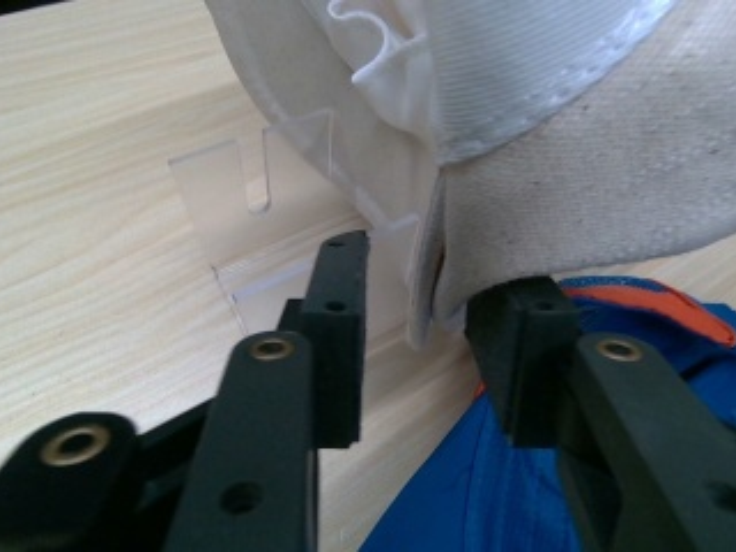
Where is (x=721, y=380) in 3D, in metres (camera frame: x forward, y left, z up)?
(0.188, -0.138, -0.041)

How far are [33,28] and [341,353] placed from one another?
1.303 ft

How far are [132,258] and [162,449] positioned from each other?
19.3 cm

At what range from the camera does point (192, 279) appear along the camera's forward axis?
0.23 m

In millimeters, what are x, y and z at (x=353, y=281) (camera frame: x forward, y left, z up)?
(92, 3, -1)

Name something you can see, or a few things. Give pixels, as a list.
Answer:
- clear plastic stand [279, 192]

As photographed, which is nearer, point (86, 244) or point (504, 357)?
point (504, 357)

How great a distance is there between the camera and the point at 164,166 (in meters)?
0.27

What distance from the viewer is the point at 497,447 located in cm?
14.5

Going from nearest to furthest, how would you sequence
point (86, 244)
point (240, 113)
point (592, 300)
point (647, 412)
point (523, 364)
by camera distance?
point (647, 412) < point (523, 364) < point (592, 300) < point (86, 244) < point (240, 113)

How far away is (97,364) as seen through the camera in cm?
20.7

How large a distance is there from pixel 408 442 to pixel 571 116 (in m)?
0.14

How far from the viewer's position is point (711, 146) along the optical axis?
0.268 feet

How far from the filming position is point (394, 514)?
0.440ft

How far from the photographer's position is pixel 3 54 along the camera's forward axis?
0.33 m

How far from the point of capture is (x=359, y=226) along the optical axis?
0.25 meters

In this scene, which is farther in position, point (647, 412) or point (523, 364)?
point (523, 364)
